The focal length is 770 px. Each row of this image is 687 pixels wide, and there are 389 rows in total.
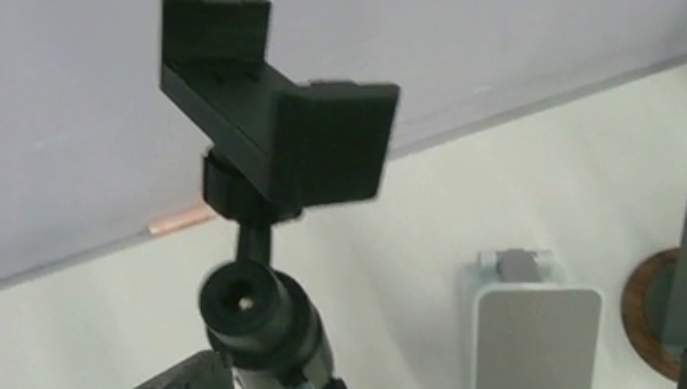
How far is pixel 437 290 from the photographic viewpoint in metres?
0.463

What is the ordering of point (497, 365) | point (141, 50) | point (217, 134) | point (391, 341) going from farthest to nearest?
point (391, 341)
point (141, 50)
point (497, 365)
point (217, 134)

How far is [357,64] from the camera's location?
47.0 cm

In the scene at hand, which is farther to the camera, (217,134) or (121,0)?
(121,0)

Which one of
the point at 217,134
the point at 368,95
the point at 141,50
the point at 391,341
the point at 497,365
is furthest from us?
the point at 391,341

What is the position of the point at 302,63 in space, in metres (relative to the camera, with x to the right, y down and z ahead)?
(-0.021, -0.074, 0.456)

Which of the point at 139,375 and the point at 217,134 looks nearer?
the point at 217,134

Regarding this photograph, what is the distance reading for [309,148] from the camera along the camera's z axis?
0.508 feet

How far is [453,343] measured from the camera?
44.1 cm

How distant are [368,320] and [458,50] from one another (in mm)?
179

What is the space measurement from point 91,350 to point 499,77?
0.310m

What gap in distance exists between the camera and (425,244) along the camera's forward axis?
0.482 metres

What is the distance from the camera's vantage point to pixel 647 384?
41.4 cm

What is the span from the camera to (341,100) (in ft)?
0.497

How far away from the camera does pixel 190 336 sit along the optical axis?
0.460 meters

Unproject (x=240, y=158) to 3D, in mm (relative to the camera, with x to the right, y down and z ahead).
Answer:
(-21, -7, 166)

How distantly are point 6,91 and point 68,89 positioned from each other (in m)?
0.027

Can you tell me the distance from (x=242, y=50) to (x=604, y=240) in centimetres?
33.7

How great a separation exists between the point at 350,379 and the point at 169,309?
118 millimetres

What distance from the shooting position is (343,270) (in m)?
0.477

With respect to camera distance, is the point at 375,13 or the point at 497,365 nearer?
the point at 497,365

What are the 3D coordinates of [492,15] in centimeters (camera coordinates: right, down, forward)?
(9.3, -11.0, 47.7)

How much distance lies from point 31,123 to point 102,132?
3.6cm
